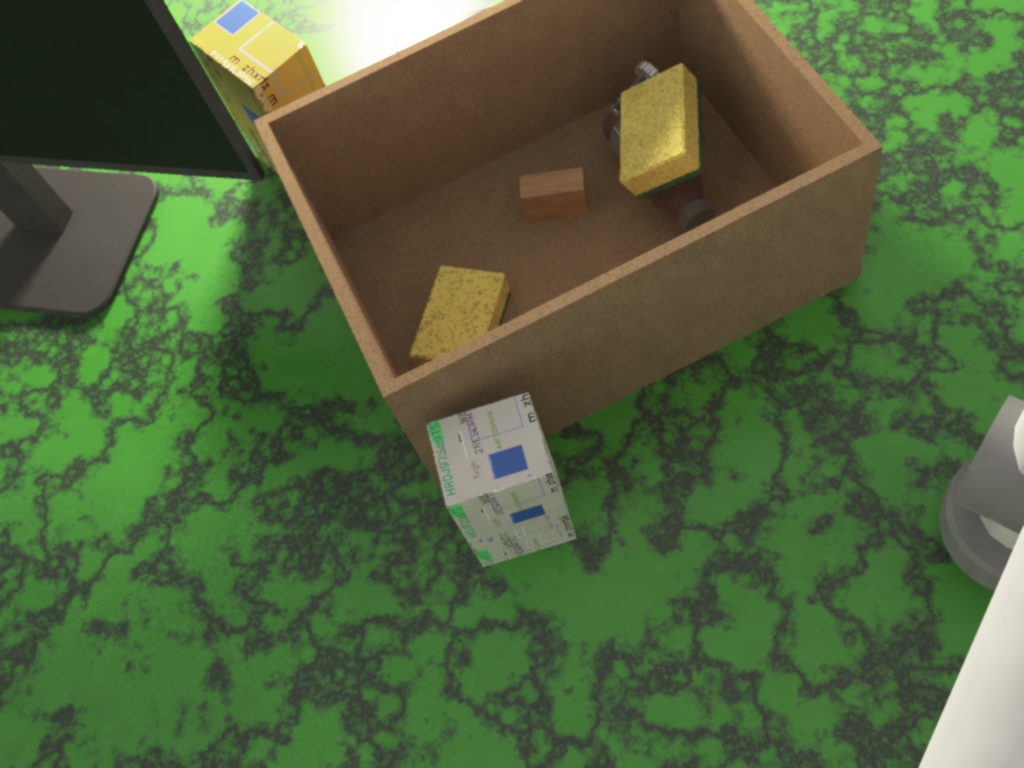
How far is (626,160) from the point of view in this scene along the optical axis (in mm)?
942

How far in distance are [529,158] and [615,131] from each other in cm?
9.6

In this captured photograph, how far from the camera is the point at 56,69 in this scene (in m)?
0.859

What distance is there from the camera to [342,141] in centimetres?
96.8

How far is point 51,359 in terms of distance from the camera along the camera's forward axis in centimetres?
105.8

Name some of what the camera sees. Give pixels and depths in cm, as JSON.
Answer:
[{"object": "sponge", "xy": [459, 311], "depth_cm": 95.7}, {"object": "box", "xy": [500, 480], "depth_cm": 76.9}]

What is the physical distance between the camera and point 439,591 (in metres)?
0.878

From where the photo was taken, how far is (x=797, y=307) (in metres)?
0.937

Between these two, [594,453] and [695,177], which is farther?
[695,177]

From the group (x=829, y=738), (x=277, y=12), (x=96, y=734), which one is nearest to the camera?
(x=829, y=738)

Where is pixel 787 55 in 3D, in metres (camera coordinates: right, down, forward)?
(0.212, -0.253, 0.851)

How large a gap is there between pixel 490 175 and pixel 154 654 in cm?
52.6

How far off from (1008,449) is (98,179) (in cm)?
90.0

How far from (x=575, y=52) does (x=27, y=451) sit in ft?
2.030

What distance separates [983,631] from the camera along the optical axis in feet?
1.268

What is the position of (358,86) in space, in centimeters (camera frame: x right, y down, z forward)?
(-12.9, -24.9, 92.7)

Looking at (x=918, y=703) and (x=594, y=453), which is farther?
(x=594, y=453)

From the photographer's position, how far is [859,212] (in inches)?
33.69
